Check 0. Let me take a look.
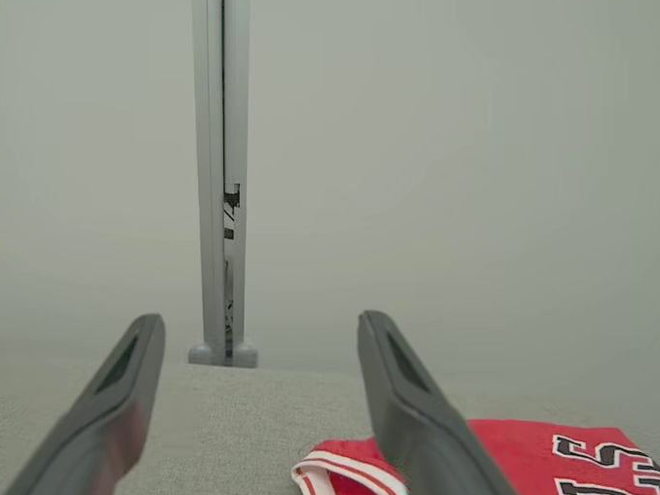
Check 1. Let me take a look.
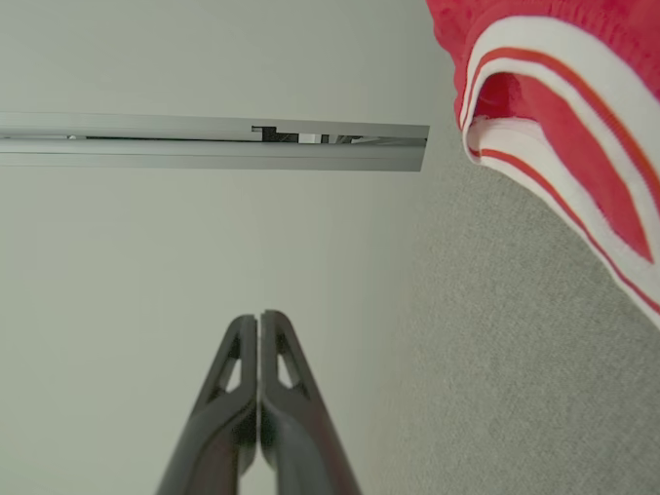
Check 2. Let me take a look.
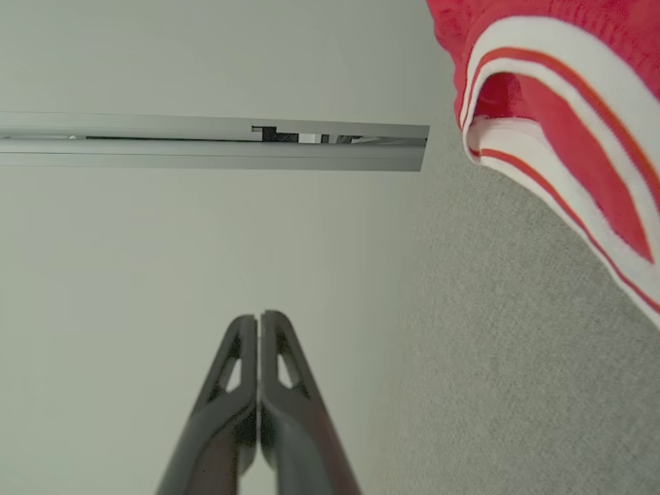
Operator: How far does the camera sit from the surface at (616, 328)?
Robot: 181 mm
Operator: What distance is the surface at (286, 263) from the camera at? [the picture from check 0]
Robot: 725 mm
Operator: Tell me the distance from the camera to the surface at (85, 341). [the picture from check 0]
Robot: 716 mm
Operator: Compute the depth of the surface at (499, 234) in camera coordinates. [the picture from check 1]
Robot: 264 mm
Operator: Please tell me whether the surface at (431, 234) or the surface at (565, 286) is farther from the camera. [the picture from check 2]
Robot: the surface at (431, 234)
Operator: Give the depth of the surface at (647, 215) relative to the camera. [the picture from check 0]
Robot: 716 mm
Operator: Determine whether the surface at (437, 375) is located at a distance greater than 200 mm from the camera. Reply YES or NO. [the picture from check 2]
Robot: YES
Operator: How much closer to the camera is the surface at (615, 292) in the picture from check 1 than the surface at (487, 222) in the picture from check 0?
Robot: 531 mm
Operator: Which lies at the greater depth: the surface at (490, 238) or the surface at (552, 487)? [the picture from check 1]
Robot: the surface at (490, 238)
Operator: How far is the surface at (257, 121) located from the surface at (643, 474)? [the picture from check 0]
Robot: 563 mm
